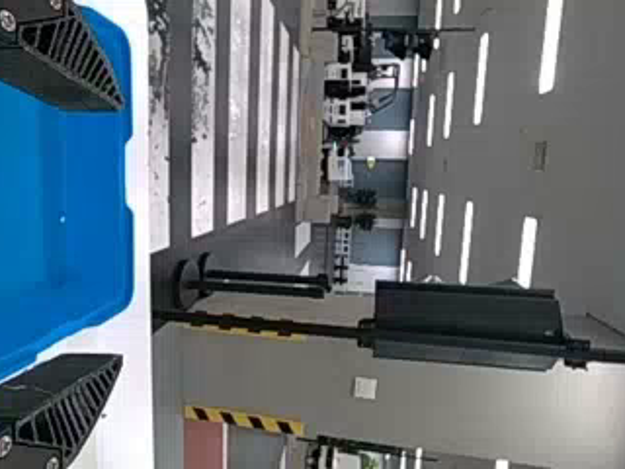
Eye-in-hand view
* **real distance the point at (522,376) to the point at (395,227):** 34.7 ft.
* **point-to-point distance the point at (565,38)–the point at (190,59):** 10.6 ft.
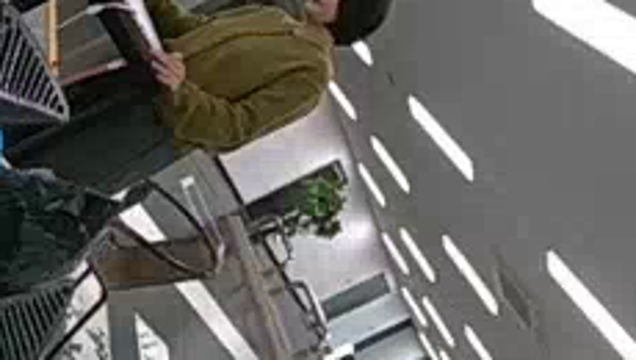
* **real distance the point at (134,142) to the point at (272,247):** 23.8 ft.
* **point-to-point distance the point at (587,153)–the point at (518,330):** 10.5 ft.
